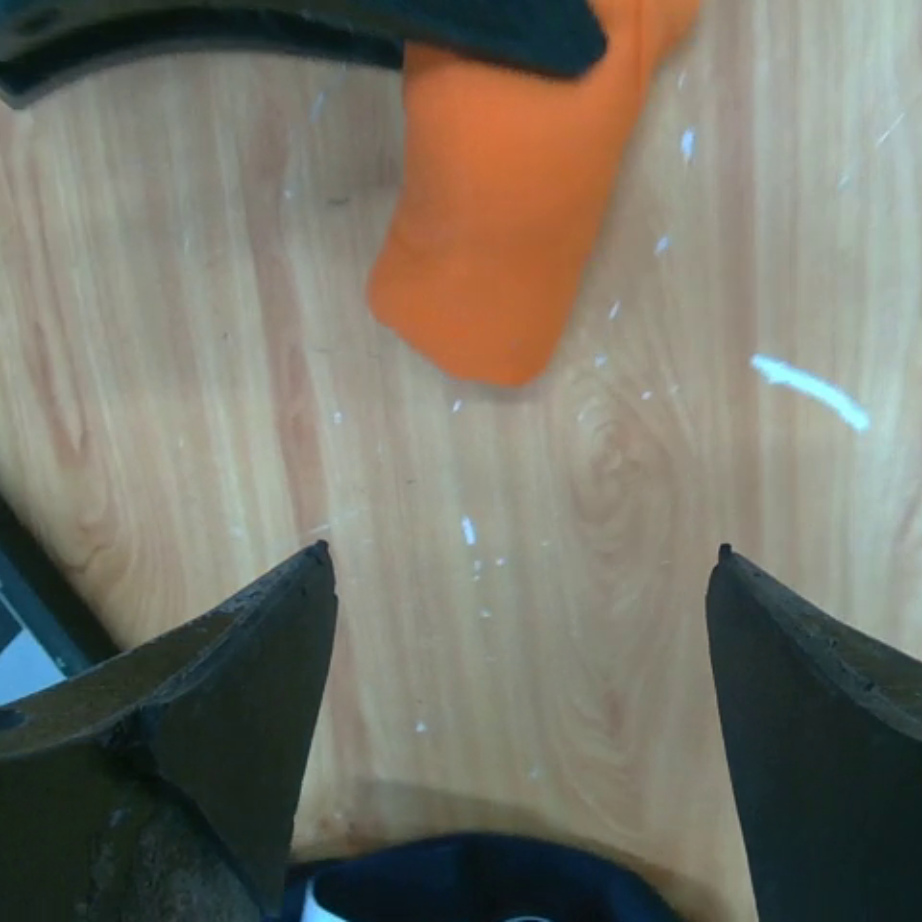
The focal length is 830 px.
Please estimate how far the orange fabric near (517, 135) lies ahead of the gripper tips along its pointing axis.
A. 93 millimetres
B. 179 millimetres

A

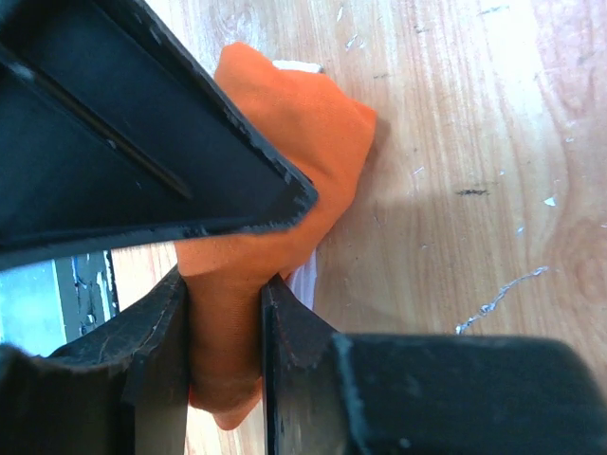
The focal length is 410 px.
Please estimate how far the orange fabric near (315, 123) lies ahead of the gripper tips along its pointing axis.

9 millimetres

